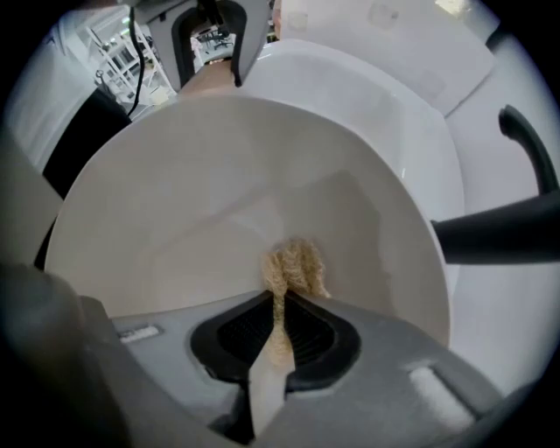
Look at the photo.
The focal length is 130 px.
Measured from the camera, the spot at pixel (240, 227) is 13 cm away.
In terms of distance to the camera, between the spot at pixel (205, 174) and the spot at pixel (274, 337) the larger belongs to the spot at pixel (205, 174).
Of the spot at pixel (227, 243) and the spot at pixel (258, 301), the lower depth value goes to the spot at pixel (258, 301).
The spot at pixel (238, 324) lies at roughly 6 cm from the camera.
